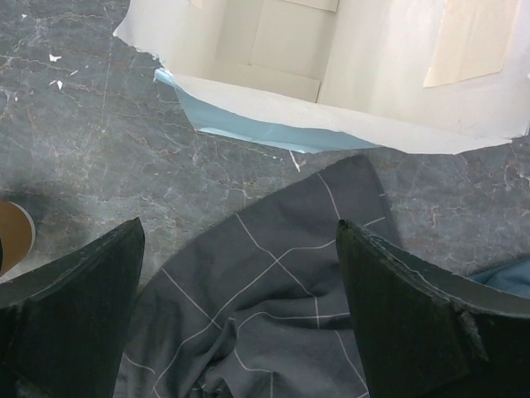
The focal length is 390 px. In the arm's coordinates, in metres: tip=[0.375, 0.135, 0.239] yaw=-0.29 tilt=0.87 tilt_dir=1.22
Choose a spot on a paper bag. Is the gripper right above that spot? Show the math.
Paper bag: at (322, 59)
Going straight down, the gripper lands at: (225, 197)
Error right in the image ≈ 0.094 m
Error up in the image ≈ 0.133 m
Image right, in the arm's axes = (cos(yaw), sin(yaw)) = (cos(-0.29), sin(-0.29)) = (0.958, -0.286)
Image up, in the arm's axes = (-sin(yaw), cos(yaw)) = (0.286, 0.958)
Move = error right × image right + error up × image up = 0.094 × (0.958, -0.286) + 0.133 × (0.286, 0.958) = (0.128, 0.101) m
Target = tip + move = (0.375, 0.135) + (0.128, 0.101) = (0.503, 0.236) m
Length of the move = √(0.128² + 0.101²) = 0.163 m
Lined up (within 0.02 m)? 0.163 ≥ 0.02, so no
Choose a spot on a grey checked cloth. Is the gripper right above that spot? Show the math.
Grey checked cloth: at (241, 333)
Going straight down, the gripper lands at: (225, 197)
Error right in the image ≈ 0.013 m
Error up in the image ≈ -0.115 m
Image right, in the arm's axes = (cos(yaw), sin(yaw)) = (cos(-0.29), sin(-0.29)) = (0.958, -0.286)
Image up, in the arm's axes = (-sin(yaw), cos(yaw)) = (0.286, 0.958)
Move = error right × image right + error up × image up = 0.013 × (0.958, -0.286) + (-0.115) × (0.286, 0.958) = (-0.020, -0.114) m
Target = tip + move = (0.375, 0.135) + (-0.020, -0.114) = (0.355, 0.021) m
Length of the move = √((-0.020)² + (-0.114)²) = 0.116 m
Lined up (within 0.02 m)? 0.116 ≥ 0.02, so no
